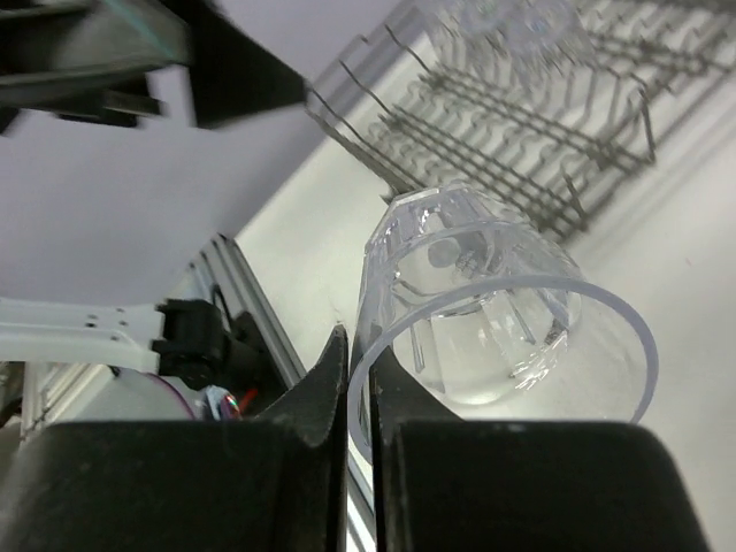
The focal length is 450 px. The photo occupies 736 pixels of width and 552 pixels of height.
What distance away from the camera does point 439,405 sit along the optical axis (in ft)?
0.283

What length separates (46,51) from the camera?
156mm

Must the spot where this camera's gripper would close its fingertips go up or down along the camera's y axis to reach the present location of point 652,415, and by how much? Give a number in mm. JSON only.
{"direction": "down", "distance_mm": 83}

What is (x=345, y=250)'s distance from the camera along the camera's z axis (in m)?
0.599

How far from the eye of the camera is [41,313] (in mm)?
435

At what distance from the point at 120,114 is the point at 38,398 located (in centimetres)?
98.2

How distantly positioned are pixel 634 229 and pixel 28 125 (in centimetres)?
72.7

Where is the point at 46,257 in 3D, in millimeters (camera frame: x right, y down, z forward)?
(-494, -30, 687)

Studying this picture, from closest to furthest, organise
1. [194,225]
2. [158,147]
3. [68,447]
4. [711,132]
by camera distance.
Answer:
[68,447]
[711,132]
[158,147]
[194,225]

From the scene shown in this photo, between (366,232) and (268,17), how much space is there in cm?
35.2

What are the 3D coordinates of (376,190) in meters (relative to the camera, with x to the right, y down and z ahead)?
(0.014, -0.118, 0.616)

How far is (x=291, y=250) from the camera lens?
665 millimetres

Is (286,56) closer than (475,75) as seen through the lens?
No

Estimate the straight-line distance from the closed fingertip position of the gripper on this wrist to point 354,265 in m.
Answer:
0.430

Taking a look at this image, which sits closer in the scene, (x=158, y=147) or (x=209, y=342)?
(x=209, y=342)

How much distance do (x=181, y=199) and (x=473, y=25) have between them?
1.678 ft

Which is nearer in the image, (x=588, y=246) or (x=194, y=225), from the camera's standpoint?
(x=588, y=246)

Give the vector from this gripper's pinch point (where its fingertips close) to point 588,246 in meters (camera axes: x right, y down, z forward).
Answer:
(0.208, -0.048, 0.266)

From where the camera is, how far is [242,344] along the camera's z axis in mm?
563

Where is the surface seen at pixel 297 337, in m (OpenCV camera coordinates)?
(-0.089, 0.079, 0.581)

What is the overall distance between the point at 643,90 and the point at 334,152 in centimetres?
42.2

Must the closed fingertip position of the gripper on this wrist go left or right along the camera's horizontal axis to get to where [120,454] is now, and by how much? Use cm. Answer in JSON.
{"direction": "left", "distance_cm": 1.6}

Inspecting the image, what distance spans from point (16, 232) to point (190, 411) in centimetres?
36.5

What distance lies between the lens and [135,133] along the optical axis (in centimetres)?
65.1

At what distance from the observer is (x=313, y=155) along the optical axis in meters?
0.743

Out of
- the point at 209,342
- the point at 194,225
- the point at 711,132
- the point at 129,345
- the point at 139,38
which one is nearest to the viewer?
the point at 139,38

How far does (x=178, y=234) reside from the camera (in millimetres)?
774
